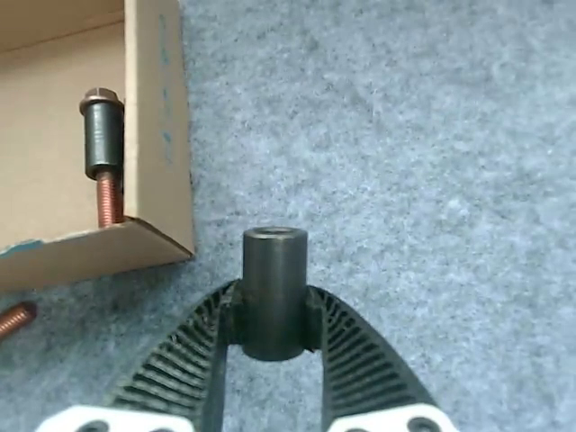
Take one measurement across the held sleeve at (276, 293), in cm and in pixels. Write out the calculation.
Physical size ≈ 1.8 cm
Endpoints: (240, 293), (306, 294)
Size in pixels = √((306 - 240)² + (294 - 293)²) = 66 px
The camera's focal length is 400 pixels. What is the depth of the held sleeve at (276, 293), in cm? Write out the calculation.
Distance from the camera = focal length · physical size / size in pixels = 400 · 1.8 / 66 = 10.9 cm
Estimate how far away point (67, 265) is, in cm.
16.0
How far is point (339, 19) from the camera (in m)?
0.212
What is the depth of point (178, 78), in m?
0.202
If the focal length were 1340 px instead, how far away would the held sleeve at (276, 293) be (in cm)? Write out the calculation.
Distance from the camera = focal length · physical size / size in pixels = 1340 · 1.8 / 66 = 36.5 cm
